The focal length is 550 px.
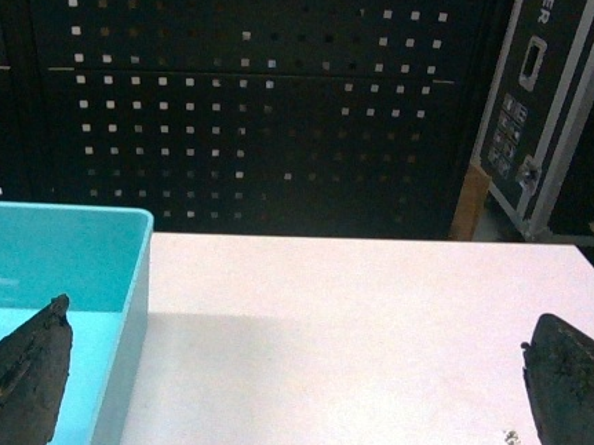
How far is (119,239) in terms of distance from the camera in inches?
16.29

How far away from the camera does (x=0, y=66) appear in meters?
0.704

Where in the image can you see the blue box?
(120, 367)

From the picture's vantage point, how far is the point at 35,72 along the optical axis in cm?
71.2

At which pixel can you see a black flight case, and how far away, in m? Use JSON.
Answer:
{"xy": [571, 36], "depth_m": 1.467}

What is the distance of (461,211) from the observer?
3.297 ft

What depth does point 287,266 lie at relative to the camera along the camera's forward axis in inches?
21.32

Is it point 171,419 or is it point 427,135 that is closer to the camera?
point 171,419

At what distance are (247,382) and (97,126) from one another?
0.498 m

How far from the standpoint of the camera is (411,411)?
42.0 cm

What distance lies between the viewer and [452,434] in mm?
408

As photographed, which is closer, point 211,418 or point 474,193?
point 211,418

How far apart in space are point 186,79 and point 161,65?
0.126 feet

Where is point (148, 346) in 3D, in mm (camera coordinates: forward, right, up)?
(441, -120, -100)

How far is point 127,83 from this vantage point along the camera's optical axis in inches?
28.99

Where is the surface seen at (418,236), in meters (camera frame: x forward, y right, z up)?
(0.934, 0.199, -0.022)

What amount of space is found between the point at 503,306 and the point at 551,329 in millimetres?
456

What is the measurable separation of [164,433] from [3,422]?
329 millimetres

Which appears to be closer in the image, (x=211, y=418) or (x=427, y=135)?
(x=211, y=418)
